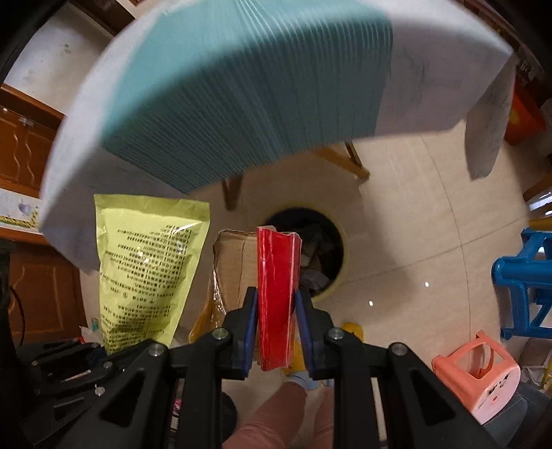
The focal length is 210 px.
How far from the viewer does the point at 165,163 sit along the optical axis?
159 millimetres

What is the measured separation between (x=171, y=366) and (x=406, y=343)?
0.774 metres

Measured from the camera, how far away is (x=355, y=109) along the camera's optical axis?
143 millimetres

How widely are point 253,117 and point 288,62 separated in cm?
5.2

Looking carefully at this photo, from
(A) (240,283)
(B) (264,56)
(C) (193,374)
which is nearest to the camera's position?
(C) (193,374)

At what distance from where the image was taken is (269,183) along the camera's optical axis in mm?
761

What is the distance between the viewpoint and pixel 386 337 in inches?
23.29

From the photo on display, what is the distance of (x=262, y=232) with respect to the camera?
0.368ft

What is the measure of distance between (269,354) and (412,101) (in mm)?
227

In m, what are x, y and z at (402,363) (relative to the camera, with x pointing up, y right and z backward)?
(-0.045, 0.044, -0.055)

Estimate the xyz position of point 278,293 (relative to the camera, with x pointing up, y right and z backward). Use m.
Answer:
(-0.030, 0.001, -0.112)

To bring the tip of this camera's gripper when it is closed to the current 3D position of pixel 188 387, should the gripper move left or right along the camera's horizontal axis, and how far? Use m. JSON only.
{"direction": "left", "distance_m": 0.028}

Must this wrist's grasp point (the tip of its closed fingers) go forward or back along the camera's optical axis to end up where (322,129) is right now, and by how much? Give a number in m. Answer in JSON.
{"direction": "forward", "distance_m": 0.037}

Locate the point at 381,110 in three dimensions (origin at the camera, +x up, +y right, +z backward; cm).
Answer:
(11.2, 9.1, -14.3)

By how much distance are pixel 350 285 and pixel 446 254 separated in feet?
1.253

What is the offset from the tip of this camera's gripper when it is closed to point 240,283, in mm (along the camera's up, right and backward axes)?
(5, -26, -12)

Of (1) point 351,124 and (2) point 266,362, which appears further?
(1) point 351,124

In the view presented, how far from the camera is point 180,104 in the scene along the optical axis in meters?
0.107

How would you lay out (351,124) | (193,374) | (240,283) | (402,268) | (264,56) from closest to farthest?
(193,374) < (264,56) < (240,283) < (351,124) < (402,268)

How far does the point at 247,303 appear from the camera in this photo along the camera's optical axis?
103 millimetres

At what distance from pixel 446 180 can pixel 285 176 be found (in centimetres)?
63.3

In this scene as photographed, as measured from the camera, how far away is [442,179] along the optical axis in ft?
1.941

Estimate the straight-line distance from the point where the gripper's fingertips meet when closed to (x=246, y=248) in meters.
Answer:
0.039

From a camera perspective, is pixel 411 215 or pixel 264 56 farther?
pixel 411 215

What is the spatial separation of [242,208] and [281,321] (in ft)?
2.284

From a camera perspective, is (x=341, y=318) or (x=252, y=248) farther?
(x=341, y=318)

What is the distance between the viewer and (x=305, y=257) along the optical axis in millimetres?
554
